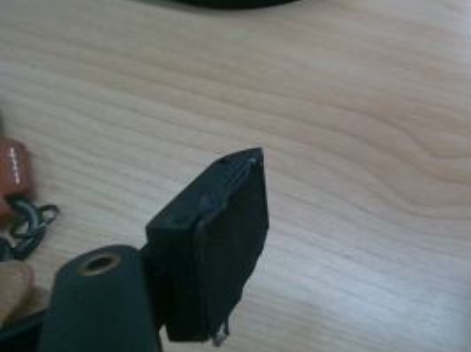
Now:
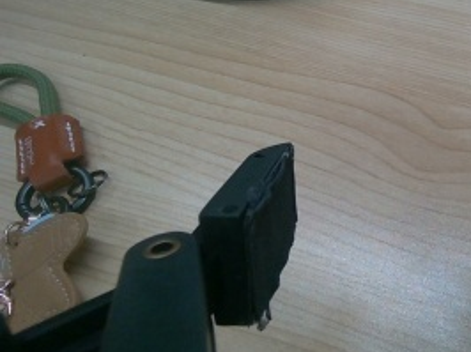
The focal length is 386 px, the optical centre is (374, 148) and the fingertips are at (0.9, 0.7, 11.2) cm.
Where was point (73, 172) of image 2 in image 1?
[17, 207]
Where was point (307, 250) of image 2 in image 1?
[284, 278]
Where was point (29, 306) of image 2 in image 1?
out of view
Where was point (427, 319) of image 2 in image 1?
out of view
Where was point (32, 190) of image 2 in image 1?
out of view
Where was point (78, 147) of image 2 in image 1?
[24, 177]
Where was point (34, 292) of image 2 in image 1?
out of view
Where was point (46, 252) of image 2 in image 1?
out of view
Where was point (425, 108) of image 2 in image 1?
[418, 135]
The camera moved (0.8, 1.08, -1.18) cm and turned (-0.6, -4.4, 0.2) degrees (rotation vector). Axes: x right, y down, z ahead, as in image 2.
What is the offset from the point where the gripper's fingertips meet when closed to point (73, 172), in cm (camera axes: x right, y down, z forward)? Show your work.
In image 1: (17, 207)
Lens distortion: small
Corrected for the turn = (17, 207) rotated by (0.6, 4.4, -0.2) degrees = (69, 200)
Disparity in y = 200 - 172 = 28 px
Pixels from centre = 200 - 148 = 52 px
Depth = (focal length × move down - pixels from centre × move ahead) / disparity = (386 × 1.08 - 52 × (-1.18)) / 28 = (416.88 - (-61.36)) / 28 = 478.24 / 28 = 17.1 cm
Right of the camera ≈ -13.5 cm
Down from the camera ≈ 1.1 cm
From the fingertips = (right, down, depth) - fingertips = (-13.5, 1.1, 17.1) - (0.9, 0.7, 11.2) = (-14.4, 0.4, 5.9) cm
Is that point where the fingertips would close? no
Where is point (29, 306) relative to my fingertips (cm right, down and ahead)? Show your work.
In image 1: out of view, so can't triangulate
Depth by eye ≈ 13.0 cm
Right of the camera = (x - centre x) × depth / focal length = (29 - 374) × 13.0 / 386 = -11.6 cm
Down from the camera = (y - centre y) × depth / focal length = (306 - 148) × 13.0 / 386 = 5.3 cm
From the fingertips = (right, down, depth) - fingertips = (-11.6, 5.3, 13.0) - (0.9, 0.7, 11.2) = (-12.5, 4.6, 1.8) cm
Is that point where the fingertips would close? no
